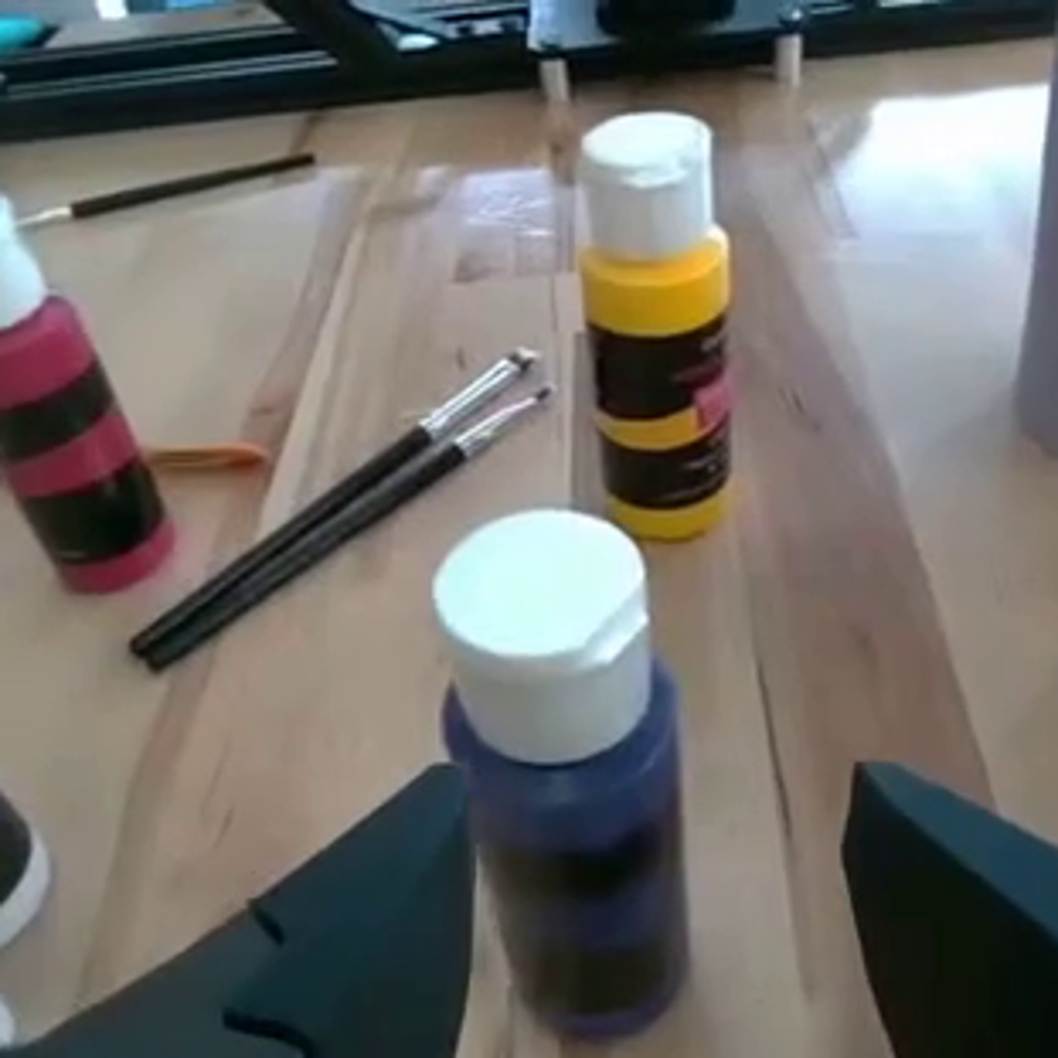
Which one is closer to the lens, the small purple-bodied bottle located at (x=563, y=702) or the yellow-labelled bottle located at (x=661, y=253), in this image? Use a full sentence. For the small purple-bodied bottle located at (x=563, y=702) versus the yellow-labelled bottle located at (x=661, y=253), closer to the camera is the small purple-bodied bottle.
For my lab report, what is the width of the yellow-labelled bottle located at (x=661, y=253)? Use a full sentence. The width of the yellow-labelled bottle located at (x=661, y=253) is 30 millimetres.
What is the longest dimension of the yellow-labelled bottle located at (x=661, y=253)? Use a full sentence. From one end to the other, the yellow-labelled bottle located at (x=661, y=253) is roughly 99 millimetres.
